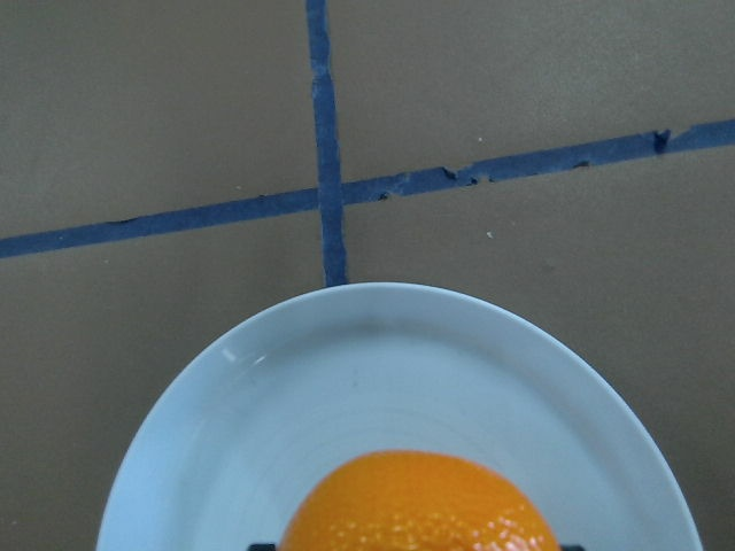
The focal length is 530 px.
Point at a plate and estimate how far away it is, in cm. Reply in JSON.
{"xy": [338, 373], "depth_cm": 19.6}
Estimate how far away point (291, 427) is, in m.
0.20
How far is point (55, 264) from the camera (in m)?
0.24
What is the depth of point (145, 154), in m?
0.25
